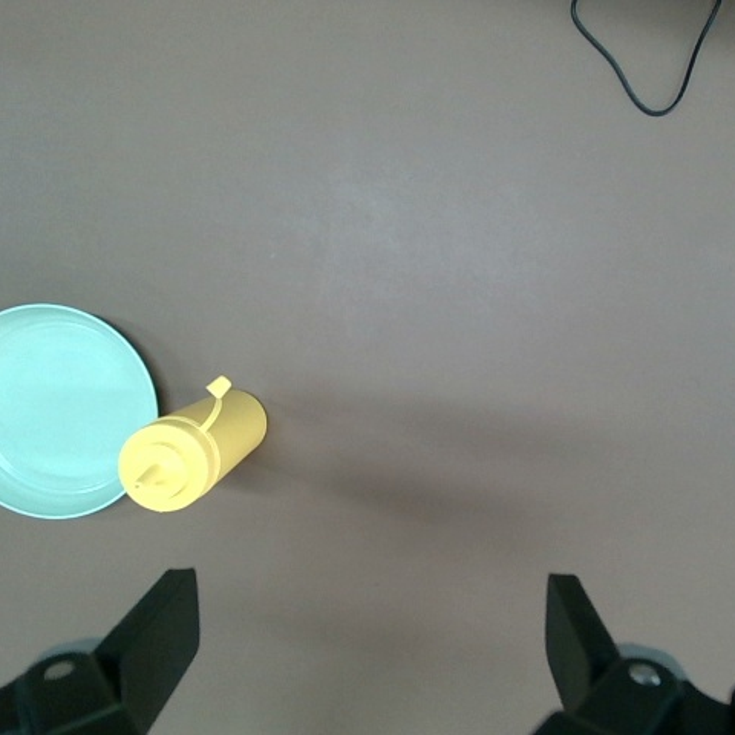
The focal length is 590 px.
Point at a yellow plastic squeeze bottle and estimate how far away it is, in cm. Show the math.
Location: (173, 460)
Endpoints: (171, 414), (216, 482)
Size in pixels = √((216 - 171)² + (482 - 414)²) = 82 px
Physical size ≈ 5.7 cm
Depth = focal length × physical size / size in pixels = 590 × 5.7 / 82 = 41.0 cm
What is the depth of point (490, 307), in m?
0.551
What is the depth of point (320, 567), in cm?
57.8
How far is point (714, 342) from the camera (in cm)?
55.7
